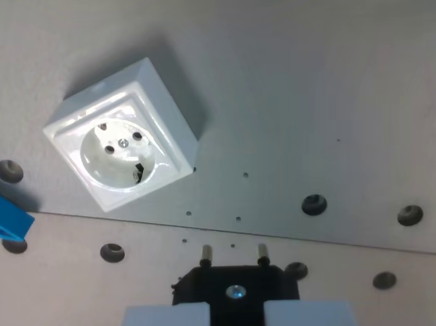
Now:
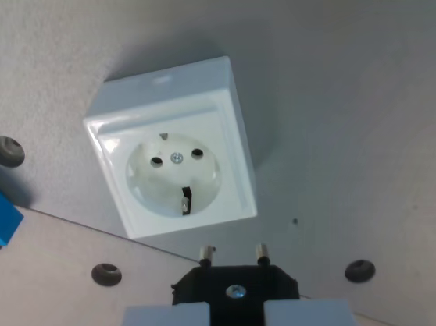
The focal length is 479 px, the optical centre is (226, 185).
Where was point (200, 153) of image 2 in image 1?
[139, 135]
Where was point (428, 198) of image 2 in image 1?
[347, 130]
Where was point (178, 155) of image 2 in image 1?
[124, 140]
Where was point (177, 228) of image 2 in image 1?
[136, 195]
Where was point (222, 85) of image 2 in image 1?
[134, 79]
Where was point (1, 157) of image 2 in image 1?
[7, 176]
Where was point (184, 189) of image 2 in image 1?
[136, 165]
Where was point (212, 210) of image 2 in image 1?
[156, 175]
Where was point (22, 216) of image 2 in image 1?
[33, 218]
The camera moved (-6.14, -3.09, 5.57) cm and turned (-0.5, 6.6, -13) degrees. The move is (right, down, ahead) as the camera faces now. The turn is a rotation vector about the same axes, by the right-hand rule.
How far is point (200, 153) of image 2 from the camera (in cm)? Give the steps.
In image 1: (139, 135)
Lens distortion: small
Without the rotation = (139, 135) rotated by (0.5, -6.6, 13) degrees = (95, 104)
Disparity in x = 95 - 200 = -105 px
Pixels from centre = 95 - 226 = -131 px
Depth = (focal length * move right - pixels from centre * move ahead) / disparity = (479 * (-6.14) - (-131) * 5.57) / (-105) = (-2941.06 - (-729.67)) / (-105) = -2211.39 / (-105) = 21.1 cm
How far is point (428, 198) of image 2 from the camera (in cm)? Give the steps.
In image 1: (347, 130)
Lens distortion: small
Without the rotation = (347, 130) rotated by (0.5, -6.6, 13) degrees = (300, 149)
Disparity in x = 300 - 428 = -128 px
Pixels from centre = 300 - 226 = 74 px
Depth = (focal length * move right - pixels from centre * move ahead) / disparity = (479 * (-6.14) - 74 * 5.57) / (-128) = (-2941.06 - 412.18) / (-128) = -3353.24 / (-128) = 26.2 cm
